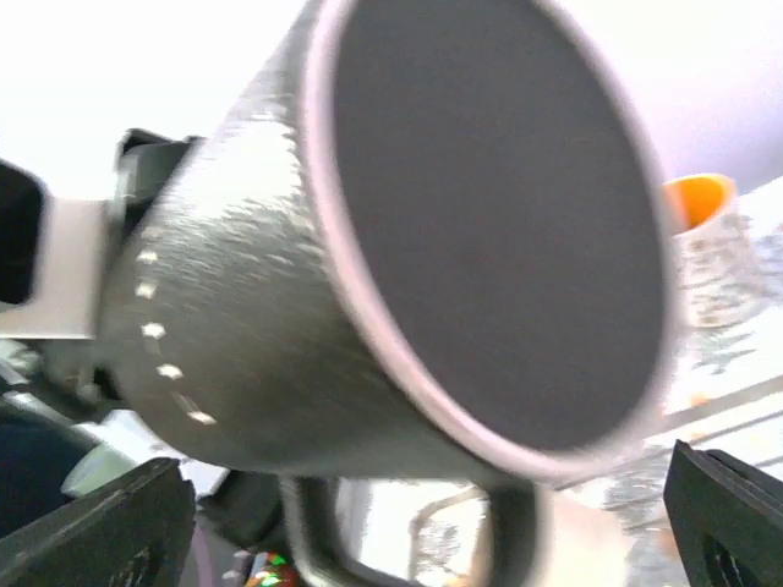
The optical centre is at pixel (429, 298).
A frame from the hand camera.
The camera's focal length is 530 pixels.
how far away is the white flower-printed cup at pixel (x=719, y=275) from the gripper's fingertips in x, y and z? use m and camera axes x right, y down, z forward, measuring from the fingertips.
(0.247, -0.053, 0.352)
What are the components, in m, of the vector that starts at the fingertips and ends at the black mug? Use camera axes x right, y down, z forward.
(-0.006, -0.032, -0.039)
